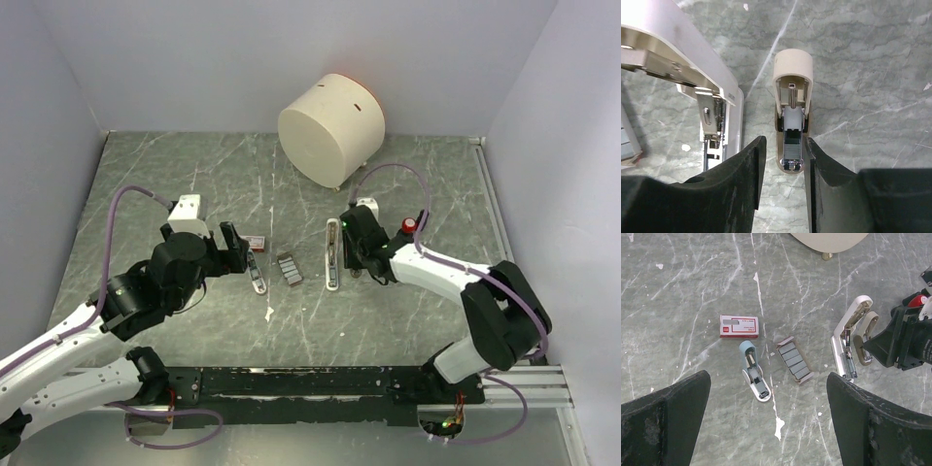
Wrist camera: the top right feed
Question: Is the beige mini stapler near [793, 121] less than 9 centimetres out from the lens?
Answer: no

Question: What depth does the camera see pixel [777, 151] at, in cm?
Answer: 18.2 centimetres from the camera.

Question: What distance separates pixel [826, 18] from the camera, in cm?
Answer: I'd estimate 16.3 centimetres.

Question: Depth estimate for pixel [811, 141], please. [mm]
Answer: Close to 130 millimetres.

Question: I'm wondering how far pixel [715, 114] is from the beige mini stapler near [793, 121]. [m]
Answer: They're about 0.056 metres apart.

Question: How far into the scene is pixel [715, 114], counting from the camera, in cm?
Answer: It's 14.6 centimetres away.

